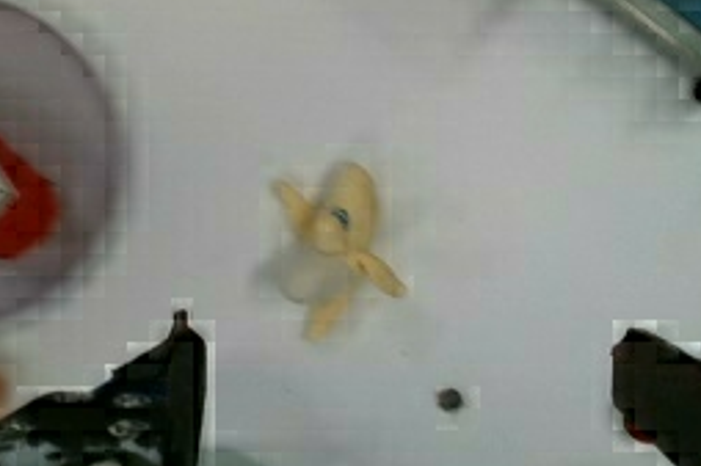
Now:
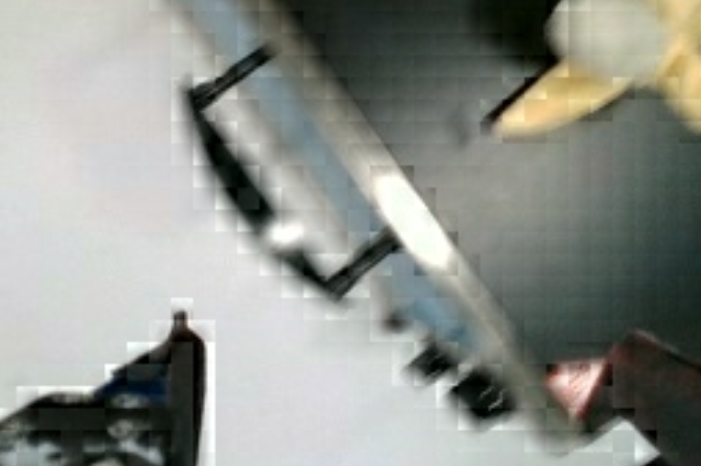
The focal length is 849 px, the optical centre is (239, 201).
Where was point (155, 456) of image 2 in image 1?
on the gripper
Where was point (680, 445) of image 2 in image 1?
on the gripper
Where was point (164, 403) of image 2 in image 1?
on the gripper
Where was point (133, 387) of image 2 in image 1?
on the gripper
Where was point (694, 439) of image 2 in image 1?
on the gripper
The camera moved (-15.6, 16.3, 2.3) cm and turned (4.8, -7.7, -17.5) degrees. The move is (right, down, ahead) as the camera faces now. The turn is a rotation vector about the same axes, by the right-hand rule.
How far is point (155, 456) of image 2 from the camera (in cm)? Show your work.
Same point in image 1: it moves with the camera, so can't triangulate
Depth by eye ≈ 10.7 cm
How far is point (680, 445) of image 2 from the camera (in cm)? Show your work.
Same point in image 1: it moves with the camera, so can't triangulate
Depth by eye ≈ 14.3 cm
